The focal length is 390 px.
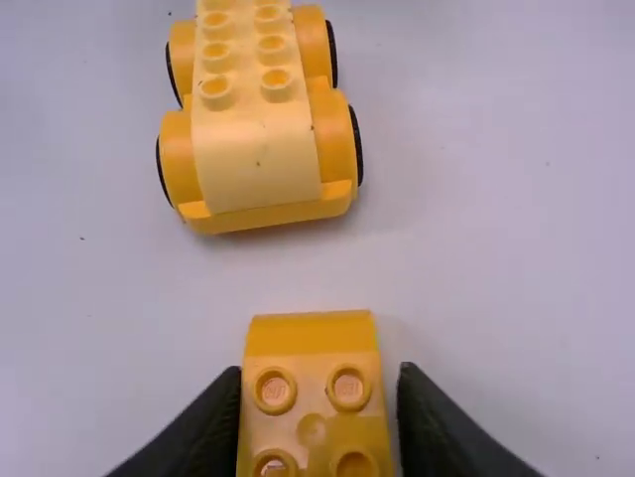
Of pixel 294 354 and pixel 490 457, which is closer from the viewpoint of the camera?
pixel 490 457

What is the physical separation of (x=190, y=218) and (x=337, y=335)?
5.5 cm

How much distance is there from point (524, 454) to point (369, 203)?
0.272ft

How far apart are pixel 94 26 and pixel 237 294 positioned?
6.82 inches

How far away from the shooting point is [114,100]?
0.17 metres

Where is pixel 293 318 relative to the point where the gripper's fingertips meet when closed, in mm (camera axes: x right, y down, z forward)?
(-7, -16, 2)

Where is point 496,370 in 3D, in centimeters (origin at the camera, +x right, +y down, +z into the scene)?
(4.8, 3.4, 10.4)

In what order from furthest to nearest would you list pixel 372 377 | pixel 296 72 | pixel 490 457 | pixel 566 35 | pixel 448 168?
pixel 566 35 → pixel 448 168 → pixel 296 72 → pixel 372 377 → pixel 490 457

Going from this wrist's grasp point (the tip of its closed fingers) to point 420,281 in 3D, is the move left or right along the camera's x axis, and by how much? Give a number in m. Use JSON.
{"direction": "right", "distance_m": 0.030}

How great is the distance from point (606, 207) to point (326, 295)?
0.321 ft

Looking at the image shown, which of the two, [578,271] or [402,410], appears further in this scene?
[578,271]

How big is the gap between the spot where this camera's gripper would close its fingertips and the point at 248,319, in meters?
0.03

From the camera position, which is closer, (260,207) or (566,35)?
(260,207)

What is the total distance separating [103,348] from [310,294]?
6.2 centimetres

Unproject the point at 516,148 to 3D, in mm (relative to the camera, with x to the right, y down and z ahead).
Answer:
(73, -35, 142)

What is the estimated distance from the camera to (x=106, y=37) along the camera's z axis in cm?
19.1

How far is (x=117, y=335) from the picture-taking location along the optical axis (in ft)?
0.38

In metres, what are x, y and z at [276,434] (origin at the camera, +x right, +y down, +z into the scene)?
(-0.009, 0.039, 0.079)

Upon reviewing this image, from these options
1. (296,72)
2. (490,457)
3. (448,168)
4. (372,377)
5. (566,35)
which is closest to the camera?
(490,457)

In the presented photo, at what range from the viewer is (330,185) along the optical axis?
11.3cm

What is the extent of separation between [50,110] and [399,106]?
148 mm

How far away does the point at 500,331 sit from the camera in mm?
109

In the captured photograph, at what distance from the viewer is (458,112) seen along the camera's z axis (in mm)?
153

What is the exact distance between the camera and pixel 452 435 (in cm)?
6.0

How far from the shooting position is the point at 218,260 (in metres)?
0.12

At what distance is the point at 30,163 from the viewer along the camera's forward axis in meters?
0.15

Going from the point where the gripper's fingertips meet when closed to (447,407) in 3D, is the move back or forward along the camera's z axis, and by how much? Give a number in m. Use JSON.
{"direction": "back", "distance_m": 0.026}
